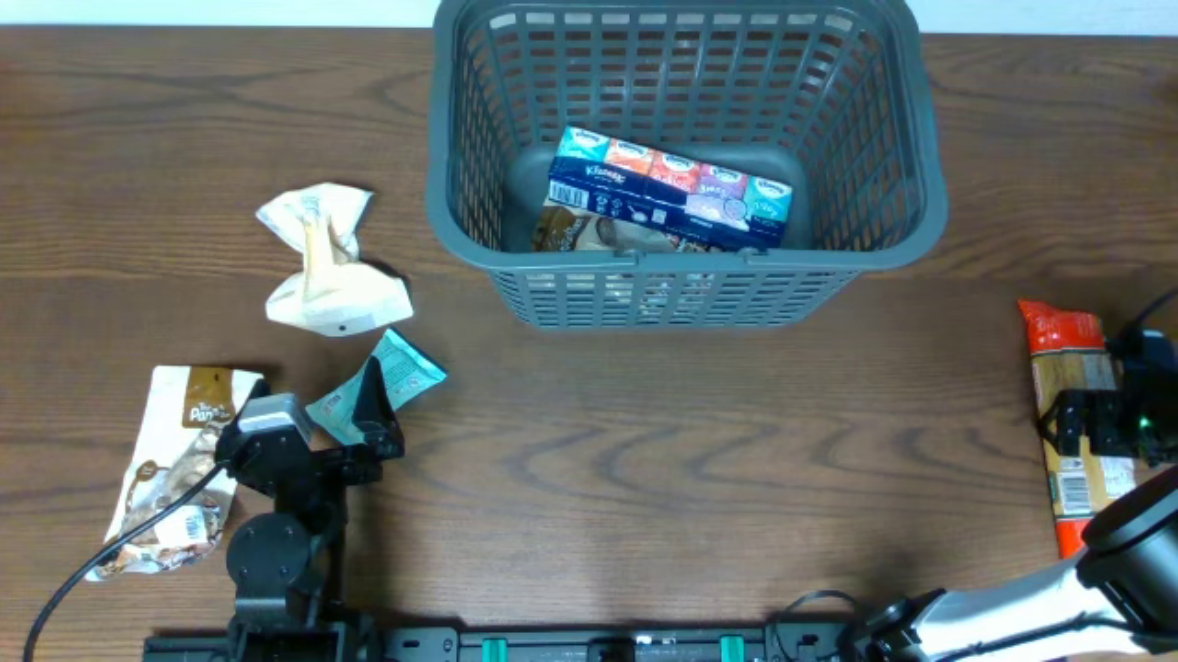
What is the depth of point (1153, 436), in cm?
76.3
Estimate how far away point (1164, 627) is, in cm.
49.1
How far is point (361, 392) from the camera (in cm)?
70.9
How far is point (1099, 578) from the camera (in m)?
0.51
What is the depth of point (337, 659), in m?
0.62
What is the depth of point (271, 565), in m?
0.58
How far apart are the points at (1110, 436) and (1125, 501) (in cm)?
32.9
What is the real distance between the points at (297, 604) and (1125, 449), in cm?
75.5
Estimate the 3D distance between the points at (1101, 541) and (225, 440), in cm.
63.5
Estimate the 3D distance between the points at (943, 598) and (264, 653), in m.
0.54
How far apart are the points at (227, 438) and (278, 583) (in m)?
0.17
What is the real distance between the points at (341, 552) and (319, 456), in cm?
7.8
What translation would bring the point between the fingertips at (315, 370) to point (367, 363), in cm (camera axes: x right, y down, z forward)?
4.9, -0.7, -1.4
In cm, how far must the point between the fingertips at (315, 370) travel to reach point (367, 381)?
6.3
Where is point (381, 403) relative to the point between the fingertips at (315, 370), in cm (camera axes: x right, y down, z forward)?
6.1, 2.9, -1.0
